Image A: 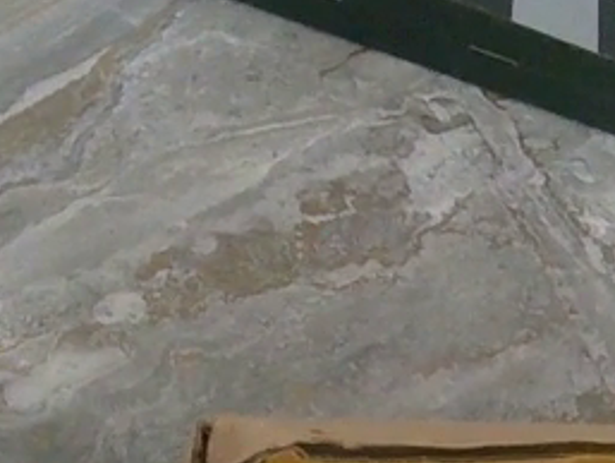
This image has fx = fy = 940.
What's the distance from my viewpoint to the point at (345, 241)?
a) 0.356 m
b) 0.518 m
a
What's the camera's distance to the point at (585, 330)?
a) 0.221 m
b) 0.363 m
b
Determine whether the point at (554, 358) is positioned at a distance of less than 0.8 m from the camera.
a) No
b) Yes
b
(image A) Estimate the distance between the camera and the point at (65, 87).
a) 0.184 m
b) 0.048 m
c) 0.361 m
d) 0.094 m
c
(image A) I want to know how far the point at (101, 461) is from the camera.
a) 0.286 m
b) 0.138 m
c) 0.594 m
a
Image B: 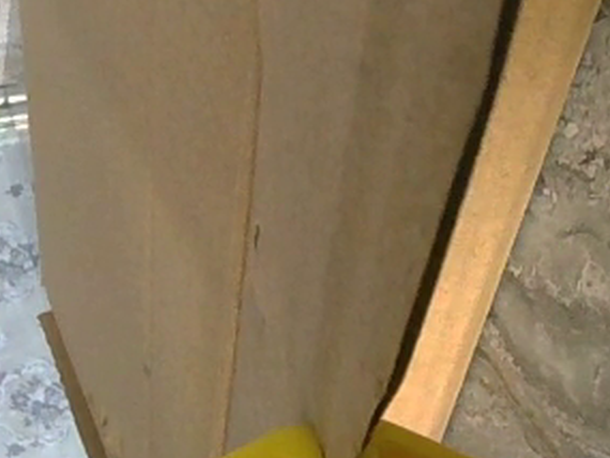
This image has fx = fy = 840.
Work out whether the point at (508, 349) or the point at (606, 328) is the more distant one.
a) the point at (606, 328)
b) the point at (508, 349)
b
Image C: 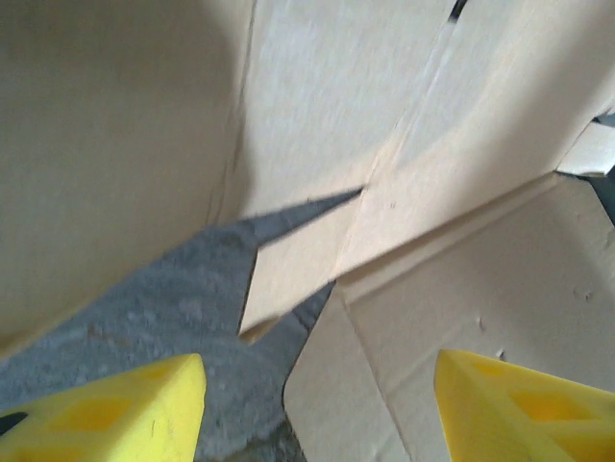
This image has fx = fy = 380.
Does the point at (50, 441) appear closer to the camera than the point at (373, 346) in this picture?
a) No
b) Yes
b
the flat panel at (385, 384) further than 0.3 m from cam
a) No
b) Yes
a
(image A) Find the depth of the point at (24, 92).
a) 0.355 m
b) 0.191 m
a
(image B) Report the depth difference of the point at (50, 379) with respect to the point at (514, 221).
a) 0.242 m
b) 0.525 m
b
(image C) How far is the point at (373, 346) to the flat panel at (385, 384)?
0.019 m.
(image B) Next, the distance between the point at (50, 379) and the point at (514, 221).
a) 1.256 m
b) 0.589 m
b
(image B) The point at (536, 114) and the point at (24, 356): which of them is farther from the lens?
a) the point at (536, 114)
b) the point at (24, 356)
b
